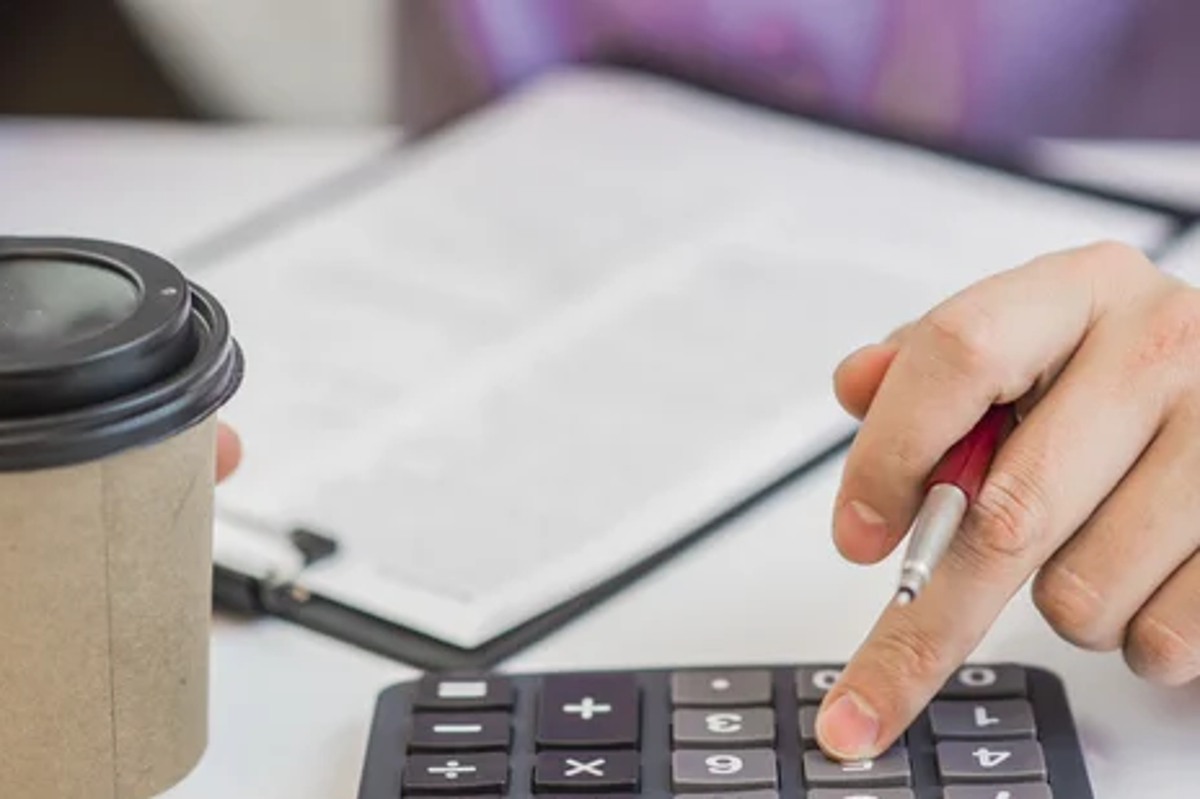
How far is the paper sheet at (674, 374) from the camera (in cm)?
106.2
